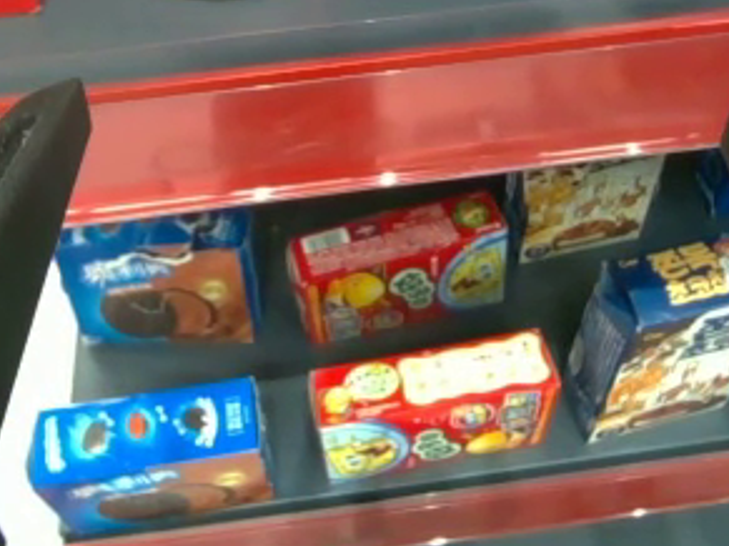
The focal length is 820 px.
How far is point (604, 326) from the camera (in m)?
0.46
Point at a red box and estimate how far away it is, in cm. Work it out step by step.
Pixel: (422, 406)
Edge pixels: (319, 427), (558, 381)
Apparent size = sqrt((558 - 319)**2 + (427 - 381)**2) = 243 px
Real size ~ 13.8 cm
Distance = focal length * real size / apparent size = 820 * 13.8 / 243 = 46.6 cm
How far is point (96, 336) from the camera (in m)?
0.55
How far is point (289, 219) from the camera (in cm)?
55.2
